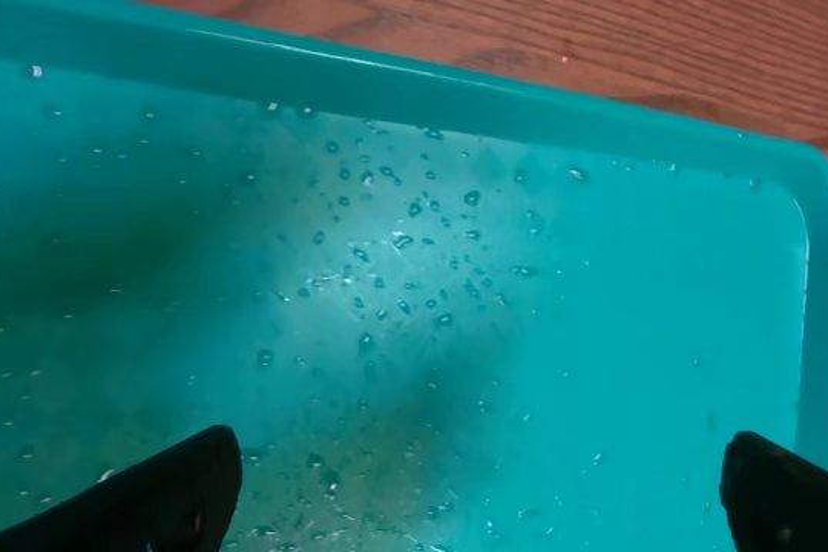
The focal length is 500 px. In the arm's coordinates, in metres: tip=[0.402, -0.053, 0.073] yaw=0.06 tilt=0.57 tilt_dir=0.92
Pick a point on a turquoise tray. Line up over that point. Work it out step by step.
Turquoise tray: at (488, 282)
Going straight down, the gripper lands at: (389, 369)
Offset right in the image ≈ 0.037 m
Offset up in the image ≈ 0.029 m
Image right, in the arm's axes = (cos(yaw), sin(yaw)) = (cos(0.06), sin(0.06)) = (0.998, 0.060)
Image up, in the arm's axes = (-sin(yaw), cos(yaw)) = (-0.060, 0.998)
Move = offset right × image right + offset up × image up = 0.037 × (0.998, 0.060) + 0.029 × (-0.060, 0.998) = (0.035, 0.031) m
New position = tip + move = (0.402, -0.053) + (0.035, 0.031) = (0.437, -0.022) m
Length of the move = √(0.035² + 0.031²) = 0.047 m
Lined up to begin with (within 0.02 m)? 0.047 ≥ 0.02, so no
